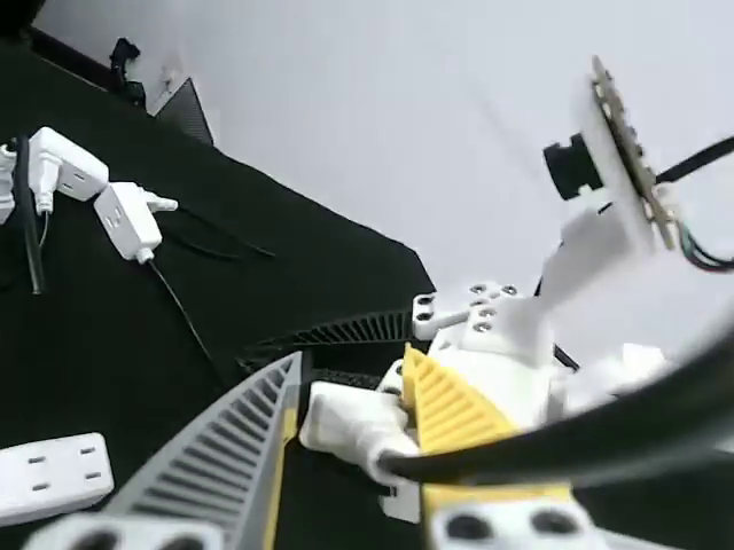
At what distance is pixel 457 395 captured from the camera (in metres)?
0.10

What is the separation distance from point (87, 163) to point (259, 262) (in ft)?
0.52

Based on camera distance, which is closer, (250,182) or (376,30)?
(250,182)

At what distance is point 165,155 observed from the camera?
17.70 inches

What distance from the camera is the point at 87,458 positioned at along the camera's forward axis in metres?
0.26

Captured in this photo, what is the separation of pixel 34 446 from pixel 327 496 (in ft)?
0.63

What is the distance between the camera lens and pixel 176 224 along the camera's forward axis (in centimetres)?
40.6

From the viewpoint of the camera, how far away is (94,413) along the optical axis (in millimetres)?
277

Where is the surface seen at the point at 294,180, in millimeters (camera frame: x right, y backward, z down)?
(-131, -1115, -189)

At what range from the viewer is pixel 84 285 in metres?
0.32

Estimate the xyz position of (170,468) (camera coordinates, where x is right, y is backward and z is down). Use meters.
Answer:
(-0.029, -0.083, 0.032)

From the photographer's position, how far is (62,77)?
16.11 inches

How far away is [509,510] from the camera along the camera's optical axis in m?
0.07

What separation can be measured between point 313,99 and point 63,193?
2.718 feet

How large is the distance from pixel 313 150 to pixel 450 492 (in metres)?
1.06

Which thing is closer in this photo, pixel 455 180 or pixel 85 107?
pixel 85 107

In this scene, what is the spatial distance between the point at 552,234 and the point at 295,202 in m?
0.43

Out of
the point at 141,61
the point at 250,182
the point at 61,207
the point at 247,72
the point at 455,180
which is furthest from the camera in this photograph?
the point at 141,61

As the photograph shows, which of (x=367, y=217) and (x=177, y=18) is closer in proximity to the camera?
(x=367, y=217)

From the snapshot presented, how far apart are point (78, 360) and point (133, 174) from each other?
0.17 metres

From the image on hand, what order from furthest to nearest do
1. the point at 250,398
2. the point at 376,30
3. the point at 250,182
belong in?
the point at 376,30, the point at 250,182, the point at 250,398

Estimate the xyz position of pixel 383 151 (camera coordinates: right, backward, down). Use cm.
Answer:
(5.4, -99.1, -22.2)

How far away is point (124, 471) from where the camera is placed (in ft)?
0.89
